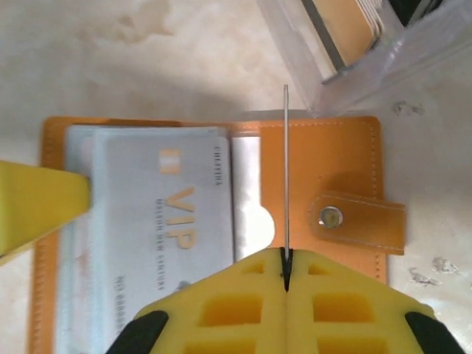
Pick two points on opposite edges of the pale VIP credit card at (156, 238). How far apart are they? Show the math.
True size ≈ 6.1 cm
Opposite edges: (90, 239), (232, 237)
Apparent size = √((232 − 90)² + (239 − 237)²) = 142 px
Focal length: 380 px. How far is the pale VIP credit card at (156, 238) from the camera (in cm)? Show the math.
Depth = focal length × true size ÷ apparent size = 380 × 6.1 ÷ 142 = 16.3 cm
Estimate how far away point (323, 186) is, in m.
0.175
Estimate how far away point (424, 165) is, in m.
0.168
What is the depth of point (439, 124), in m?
0.168
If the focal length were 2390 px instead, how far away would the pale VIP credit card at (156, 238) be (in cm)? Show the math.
Depth = focal length × true size ÷ apparent size = 2390 × 6.1 ÷ 142 = 102.7 cm
